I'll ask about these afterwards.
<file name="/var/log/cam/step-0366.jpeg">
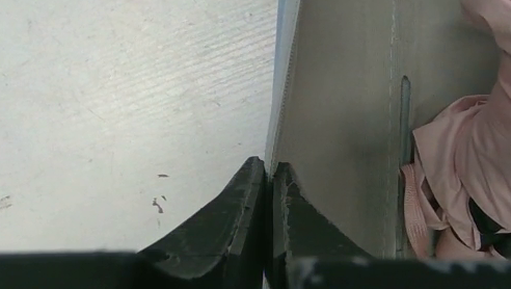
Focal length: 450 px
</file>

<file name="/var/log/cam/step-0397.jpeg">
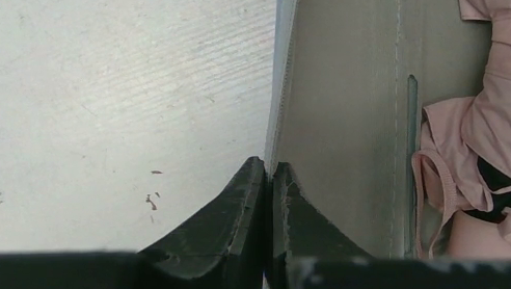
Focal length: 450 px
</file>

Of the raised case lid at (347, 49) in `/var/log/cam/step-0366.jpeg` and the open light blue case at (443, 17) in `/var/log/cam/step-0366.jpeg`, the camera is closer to the raised case lid.
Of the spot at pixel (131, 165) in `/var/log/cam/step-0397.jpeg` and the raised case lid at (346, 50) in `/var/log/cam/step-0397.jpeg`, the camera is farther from the spot at pixel (131, 165) in `/var/log/cam/step-0397.jpeg`.
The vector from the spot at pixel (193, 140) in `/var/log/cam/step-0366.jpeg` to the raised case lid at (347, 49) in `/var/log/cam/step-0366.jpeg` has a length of 0.095 m.
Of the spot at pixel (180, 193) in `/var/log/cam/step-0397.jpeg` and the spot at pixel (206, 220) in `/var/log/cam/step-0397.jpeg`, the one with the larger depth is the spot at pixel (180, 193) in `/var/log/cam/step-0397.jpeg`.
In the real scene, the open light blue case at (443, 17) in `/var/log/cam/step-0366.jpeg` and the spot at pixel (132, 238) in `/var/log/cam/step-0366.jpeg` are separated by 0.199 m, point to point.
